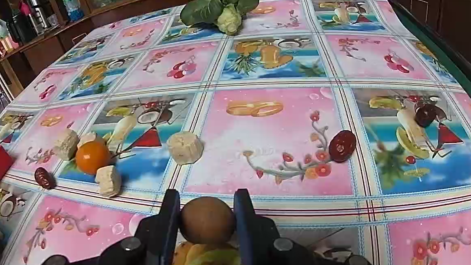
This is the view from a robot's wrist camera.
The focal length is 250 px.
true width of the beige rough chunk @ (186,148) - 1.0 inches
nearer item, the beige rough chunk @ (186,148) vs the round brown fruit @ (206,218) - the round brown fruit
